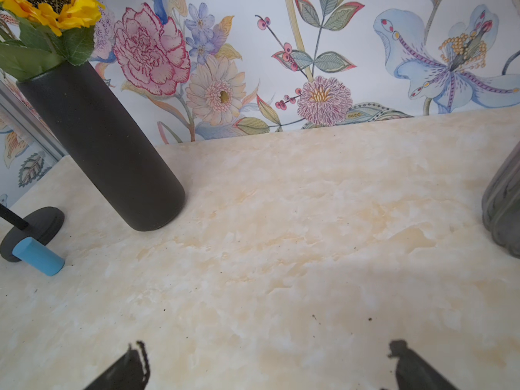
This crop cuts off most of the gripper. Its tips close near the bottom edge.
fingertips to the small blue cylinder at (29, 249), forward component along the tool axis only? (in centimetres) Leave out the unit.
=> 24.6
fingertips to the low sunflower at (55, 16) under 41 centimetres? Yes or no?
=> Yes.
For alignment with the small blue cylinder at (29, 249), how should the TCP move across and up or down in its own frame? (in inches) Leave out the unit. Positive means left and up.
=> [13.5, -4.3]
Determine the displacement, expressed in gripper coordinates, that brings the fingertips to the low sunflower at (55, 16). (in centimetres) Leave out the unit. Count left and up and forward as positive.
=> [17.5, 13.3, 19.0]
